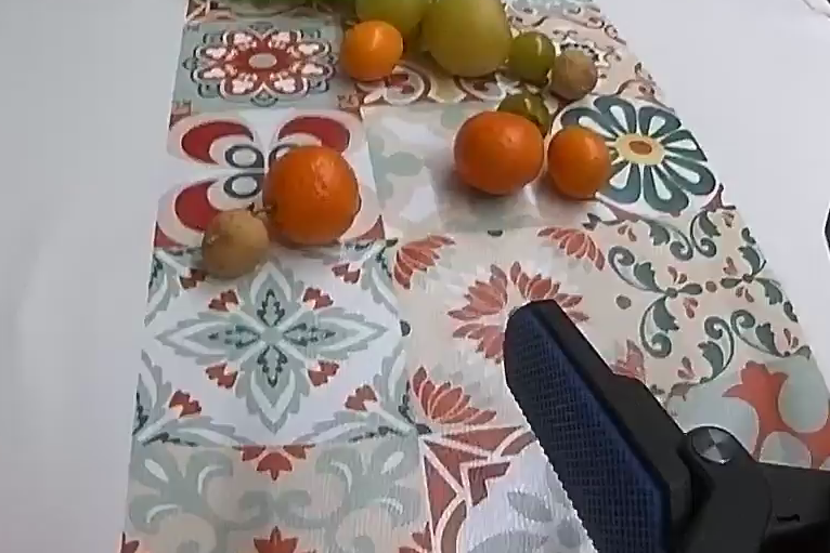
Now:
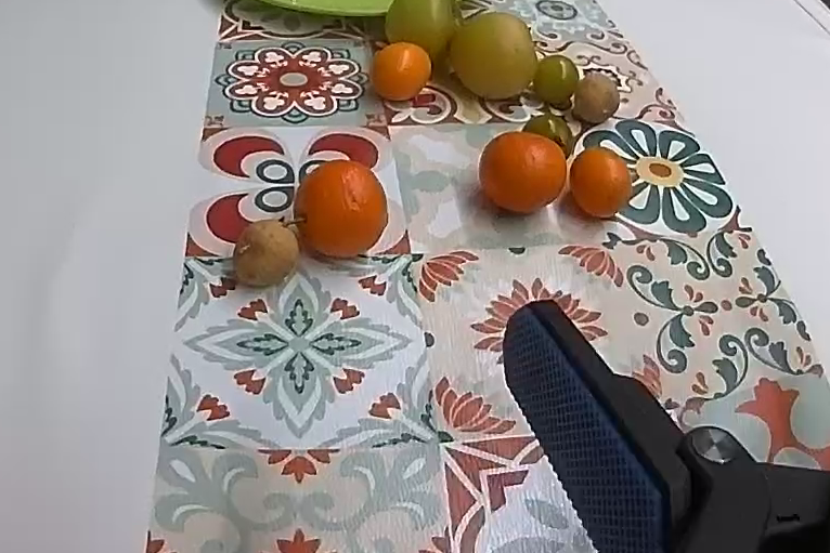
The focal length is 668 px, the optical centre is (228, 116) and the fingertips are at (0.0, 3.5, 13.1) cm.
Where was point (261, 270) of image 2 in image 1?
[230, 259]
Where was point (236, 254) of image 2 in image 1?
[205, 244]
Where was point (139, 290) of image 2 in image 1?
[110, 285]
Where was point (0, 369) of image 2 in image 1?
out of view
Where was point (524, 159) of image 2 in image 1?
[500, 139]
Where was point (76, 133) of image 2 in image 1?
[42, 124]
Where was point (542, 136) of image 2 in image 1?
[518, 115]
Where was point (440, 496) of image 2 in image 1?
[419, 490]
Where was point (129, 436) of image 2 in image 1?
[101, 438]
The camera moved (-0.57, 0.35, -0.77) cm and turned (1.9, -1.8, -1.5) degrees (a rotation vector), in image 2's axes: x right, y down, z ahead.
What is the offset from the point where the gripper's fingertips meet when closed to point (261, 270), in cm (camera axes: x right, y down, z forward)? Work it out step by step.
Match in image 1: (230, 259)
Lens distortion: too large to triangulate
Depth by eye ≈ 26.6 cm
Right of the camera ≈ 1.3 cm
Down from the camera ≈ 6.3 cm
From the fingertips = (right, down, depth) - fingertips = (1.3, 6.3, 26.6) - (0.0, 3.5, 13.1) = (1.3, 2.8, 13.5) cm
If I closed now, would that point be between the fingertips? no
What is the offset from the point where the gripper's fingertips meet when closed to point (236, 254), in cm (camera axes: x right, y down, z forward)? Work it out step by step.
Match in image 1: (205, 244)
Lens distortion: small
Without the rotation = (205, 244) rotated by (-1.9, 1.8, 1.5) degrees = (222, 267)
Shift in x = 222 - 236 = -14 px
Pixels from centre = 222 - 228 = -6 px
Depth = (focal length * move right - pixels from centre * move ahead) / shift = (668 * (-0.57) - (-6) * (-0.77)) / (-14) = (-380.76 - 4.62) / (-14) = -385.38 / (-14) = 27.5 cm
Right of the camera = (x - centre x) * depth / focal length = (236 - 228) * 27.5 / 668 = 0.3 cm
Down from the camera = (y - centre y) * depth / focal length = (254 - 116) * 27.5 / 668 = 5.7 cm
From the fingertips = (right, down, depth) - fingertips = (0.3, 5.7, 27.5) - (0.0, 3.5, 13.1) = (0.3, 2.2, 14.4) cm
If I closed now, would that point be between the fingertips? no
